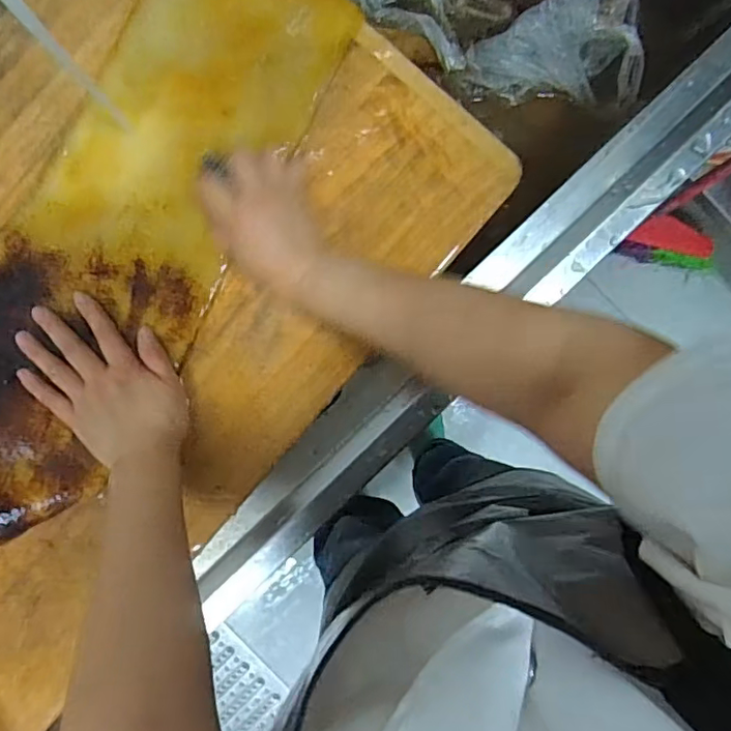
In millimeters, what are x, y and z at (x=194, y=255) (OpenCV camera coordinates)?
(-141, -91, 463)

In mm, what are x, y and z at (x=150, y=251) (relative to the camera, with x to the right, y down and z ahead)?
(-176, -94, 461)

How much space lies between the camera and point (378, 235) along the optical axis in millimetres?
477

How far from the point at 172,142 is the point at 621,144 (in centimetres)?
39.0

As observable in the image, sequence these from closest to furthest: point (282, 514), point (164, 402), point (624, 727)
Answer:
point (624, 727) < point (164, 402) < point (282, 514)

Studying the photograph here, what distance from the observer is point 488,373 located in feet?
1.132

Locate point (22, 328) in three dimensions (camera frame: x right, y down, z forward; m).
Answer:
(-0.277, -0.030, 0.455)

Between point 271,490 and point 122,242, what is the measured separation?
0.811 feet

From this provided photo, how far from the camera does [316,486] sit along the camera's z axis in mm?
520

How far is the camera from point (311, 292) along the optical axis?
41.9cm

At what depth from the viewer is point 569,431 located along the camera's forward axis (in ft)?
1.010

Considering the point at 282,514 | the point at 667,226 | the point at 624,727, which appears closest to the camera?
the point at 624,727

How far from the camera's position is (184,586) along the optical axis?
380 mm

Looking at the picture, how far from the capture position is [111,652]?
0.325m

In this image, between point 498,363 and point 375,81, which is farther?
point 375,81

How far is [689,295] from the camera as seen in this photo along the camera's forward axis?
4.312 ft

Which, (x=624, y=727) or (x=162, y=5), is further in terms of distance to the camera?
(x=162, y=5)

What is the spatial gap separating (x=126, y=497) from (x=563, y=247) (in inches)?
15.99

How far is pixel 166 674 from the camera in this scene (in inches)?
12.92

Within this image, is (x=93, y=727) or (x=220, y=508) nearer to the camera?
(x=93, y=727)

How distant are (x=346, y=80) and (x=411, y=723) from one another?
443 millimetres

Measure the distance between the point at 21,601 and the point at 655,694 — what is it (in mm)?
488

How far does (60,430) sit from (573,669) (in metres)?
0.417
